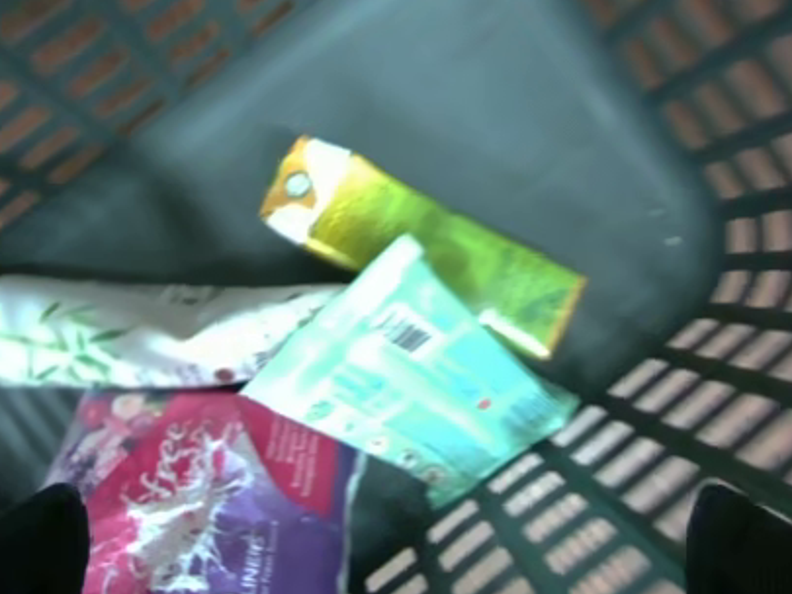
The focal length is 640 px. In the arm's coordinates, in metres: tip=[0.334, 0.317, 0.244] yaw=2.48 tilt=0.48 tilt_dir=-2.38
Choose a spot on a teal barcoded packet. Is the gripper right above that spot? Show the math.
Teal barcoded packet: at (413, 383)
Spot straight below the gripper: (343, 384)
Error right in the image ≈ 0.029 m
Error up in the image ≈ 0.000 m
Image right, in the arm's axes = (cos(yaw), sin(yaw)) = (cos(2.48), sin(2.48)) = (-0.789, 0.614)
Image up, in the arm's axes = (-sin(yaw), cos(yaw)) = (-0.614, -0.789)
Move = error right × image right + error up × image up = 0.029 × (-0.789, 0.614) + 0.000 × (-0.614, -0.789) = (-0.023, 0.018) m
Goal = tip + move = (0.334, 0.317) + (-0.023, 0.018) = (0.311, 0.335) m
Length of the move = √((-0.023)² + 0.018²) = 0.029 m
Lined up (within 0.02 m)? 0.029 ≥ 0.02, so no
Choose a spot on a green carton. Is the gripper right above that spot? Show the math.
Green carton: at (501, 274)
Spot straight below the gripper: (343, 384)
Error right in the image ≈ 0.069 m
Error up in the image ≈ 0.047 m
Image right, in the arm's axes = (cos(yaw), sin(yaw)) = (cos(2.48), sin(2.48)) = (-0.789, 0.614)
Image up, in the arm's axes = (-sin(yaw), cos(yaw)) = (-0.614, -0.789)
Move = error right × image right + error up × image up = 0.069 × (-0.789, 0.614) + 0.047 × (-0.614, -0.789) = (-0.083, 0.005) m
Goal = tip + move = (0.334, 0.317) + (-0.083, 0.005) = (0.251, 0.322) m
Length of the move = √((-0.083)² + 0.005²) = 0.083 m
Lined up (within 0.02 m)? 0.083 ≥ 0.02, so no
